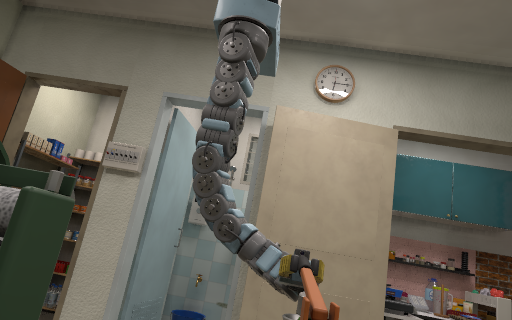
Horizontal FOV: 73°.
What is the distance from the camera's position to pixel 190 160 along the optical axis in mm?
3346

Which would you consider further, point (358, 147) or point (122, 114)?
point (122, 114)

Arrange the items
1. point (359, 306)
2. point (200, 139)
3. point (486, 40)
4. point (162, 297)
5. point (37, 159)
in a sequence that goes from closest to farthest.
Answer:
1. point (200, 139)
2. point (359, 306)
3. point (486, 40)
4. point (162, 297)
5. point (37, 159)

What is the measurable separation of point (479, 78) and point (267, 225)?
77.20 inches

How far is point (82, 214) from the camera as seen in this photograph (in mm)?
4054

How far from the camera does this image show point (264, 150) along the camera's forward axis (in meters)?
2.565

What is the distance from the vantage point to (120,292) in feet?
7.960

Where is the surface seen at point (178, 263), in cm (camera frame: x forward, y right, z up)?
(385.8, -85.8, -114.6)

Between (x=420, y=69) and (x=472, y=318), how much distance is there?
7.393 ft

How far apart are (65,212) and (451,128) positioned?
8.763 feet

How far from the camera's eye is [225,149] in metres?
0.987

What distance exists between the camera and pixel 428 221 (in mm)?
3855

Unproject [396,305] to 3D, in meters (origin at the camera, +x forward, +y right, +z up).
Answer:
(2.523, 1.018, -1.054)

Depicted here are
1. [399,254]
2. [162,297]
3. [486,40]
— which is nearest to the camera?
[486,40]

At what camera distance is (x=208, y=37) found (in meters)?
2.841

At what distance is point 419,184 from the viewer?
3.668m

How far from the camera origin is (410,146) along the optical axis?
4.089 m

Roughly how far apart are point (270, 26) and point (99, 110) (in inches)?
153.80

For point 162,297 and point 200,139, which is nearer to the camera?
point 200,139

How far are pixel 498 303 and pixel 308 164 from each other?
2.295m

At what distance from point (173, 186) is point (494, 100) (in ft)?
8.560

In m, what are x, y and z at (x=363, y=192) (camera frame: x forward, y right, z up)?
(2.367, 0.730, -0.221)

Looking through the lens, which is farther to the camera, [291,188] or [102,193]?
[102,193]
